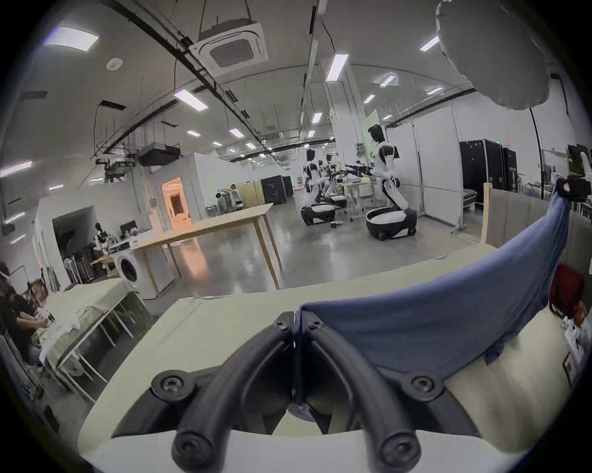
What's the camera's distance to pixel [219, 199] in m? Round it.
5.8 metres
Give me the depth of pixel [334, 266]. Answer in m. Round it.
1.9 metres
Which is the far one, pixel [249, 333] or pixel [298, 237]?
pixel [298, 237]
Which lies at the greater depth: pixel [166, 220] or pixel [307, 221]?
pixel [166, 220]
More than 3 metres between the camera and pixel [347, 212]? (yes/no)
yes
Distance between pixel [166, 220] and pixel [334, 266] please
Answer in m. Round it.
7.3 metres
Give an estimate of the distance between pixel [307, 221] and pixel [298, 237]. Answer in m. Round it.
0.5 metres
